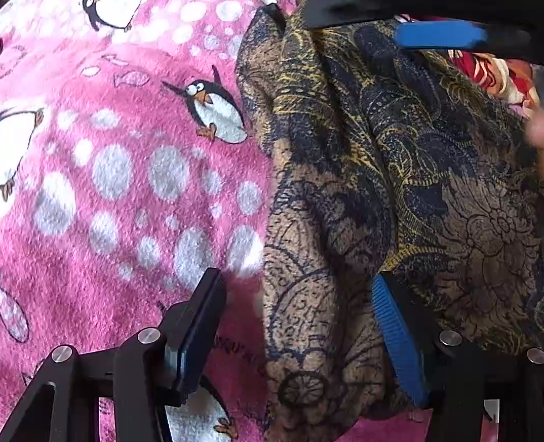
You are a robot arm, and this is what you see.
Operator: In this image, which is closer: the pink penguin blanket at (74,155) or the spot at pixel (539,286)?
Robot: the pink penguin blanket at (74,155)
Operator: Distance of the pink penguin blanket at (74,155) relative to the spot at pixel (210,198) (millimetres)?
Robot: ~61 mm
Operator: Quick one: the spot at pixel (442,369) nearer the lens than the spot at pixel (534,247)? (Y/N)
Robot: Y
